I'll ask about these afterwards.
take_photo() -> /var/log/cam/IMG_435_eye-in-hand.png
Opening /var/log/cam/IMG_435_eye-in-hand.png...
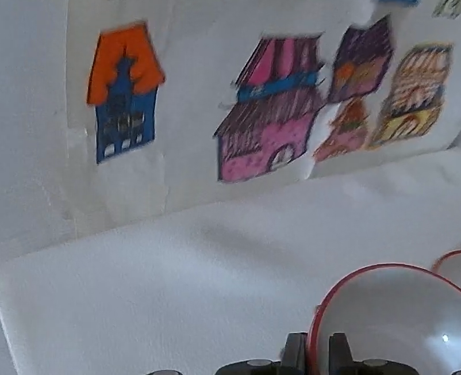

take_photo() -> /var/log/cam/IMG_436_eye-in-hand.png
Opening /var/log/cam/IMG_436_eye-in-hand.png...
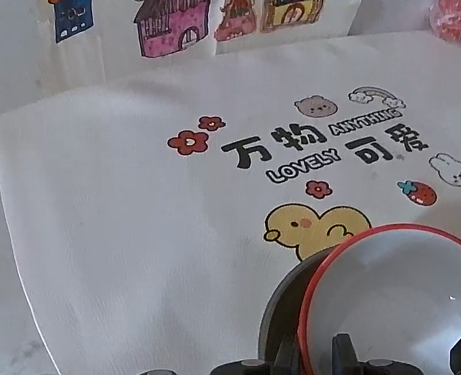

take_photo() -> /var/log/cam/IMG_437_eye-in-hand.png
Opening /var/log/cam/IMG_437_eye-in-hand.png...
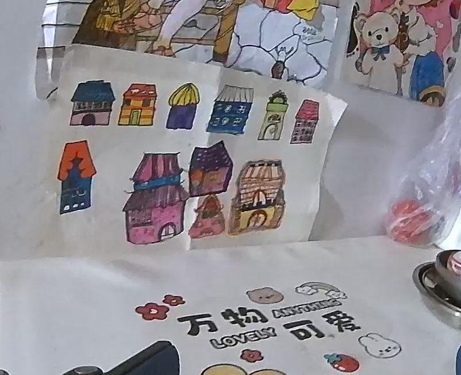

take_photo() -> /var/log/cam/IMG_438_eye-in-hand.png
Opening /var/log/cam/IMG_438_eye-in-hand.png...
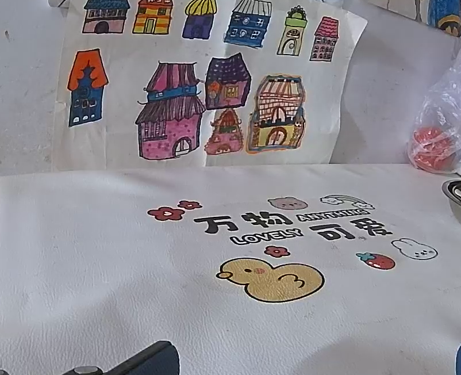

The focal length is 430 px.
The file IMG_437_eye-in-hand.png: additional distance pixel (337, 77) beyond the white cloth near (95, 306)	201 millimeters.
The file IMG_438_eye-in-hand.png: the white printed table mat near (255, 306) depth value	260 millimeters.
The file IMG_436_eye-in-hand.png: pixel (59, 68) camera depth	385 millimeters.
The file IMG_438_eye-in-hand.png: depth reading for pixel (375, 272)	312 millimeters.
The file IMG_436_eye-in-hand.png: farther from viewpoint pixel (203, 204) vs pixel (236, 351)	Pixel (203, 204).
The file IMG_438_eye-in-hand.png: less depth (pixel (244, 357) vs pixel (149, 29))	Pixel (244, 357).
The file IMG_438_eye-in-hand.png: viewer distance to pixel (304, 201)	452 millimeters.
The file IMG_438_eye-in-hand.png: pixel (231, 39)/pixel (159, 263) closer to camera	Pixel (159, 263).
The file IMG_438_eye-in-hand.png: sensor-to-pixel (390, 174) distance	612 millimeters.
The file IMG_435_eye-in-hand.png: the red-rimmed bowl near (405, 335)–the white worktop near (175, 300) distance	136 millimeters.
